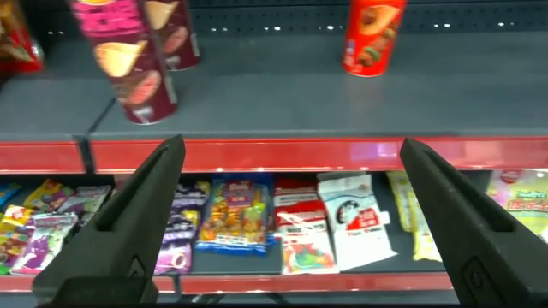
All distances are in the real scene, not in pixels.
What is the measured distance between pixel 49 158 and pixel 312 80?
0.35m

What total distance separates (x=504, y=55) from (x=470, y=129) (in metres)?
0.25

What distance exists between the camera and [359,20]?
1.221ft

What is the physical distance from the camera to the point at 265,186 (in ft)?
2.46

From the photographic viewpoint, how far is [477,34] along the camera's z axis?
52.3 cm

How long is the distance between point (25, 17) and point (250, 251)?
59.1 centimetres

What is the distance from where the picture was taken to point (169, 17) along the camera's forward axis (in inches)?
15.10

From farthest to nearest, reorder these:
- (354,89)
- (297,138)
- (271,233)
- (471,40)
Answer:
1. (271,233)
2. (471,40)
3. (354,89)
4. (297,138)

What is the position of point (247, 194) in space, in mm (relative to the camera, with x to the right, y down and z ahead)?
(-63, 92, 725)

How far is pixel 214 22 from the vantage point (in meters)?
0.52

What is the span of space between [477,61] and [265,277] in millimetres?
574

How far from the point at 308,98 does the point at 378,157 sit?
0.12 meters

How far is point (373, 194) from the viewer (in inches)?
27.72

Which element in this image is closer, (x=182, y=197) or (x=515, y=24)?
(x=515, y=24)

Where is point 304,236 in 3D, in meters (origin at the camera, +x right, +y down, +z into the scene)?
(0.075, 0.180, 0.649)

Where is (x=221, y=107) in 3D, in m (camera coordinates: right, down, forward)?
(-0.066, -0.067, 0.365)

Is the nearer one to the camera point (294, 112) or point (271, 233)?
point (294, 112)

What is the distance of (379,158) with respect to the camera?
0.33 m

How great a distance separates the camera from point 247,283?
628mm

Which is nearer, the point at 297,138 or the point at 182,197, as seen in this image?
the point at 297,138

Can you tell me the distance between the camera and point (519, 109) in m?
0.35

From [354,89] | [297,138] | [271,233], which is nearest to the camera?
[297,138]

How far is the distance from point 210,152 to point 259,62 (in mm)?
210
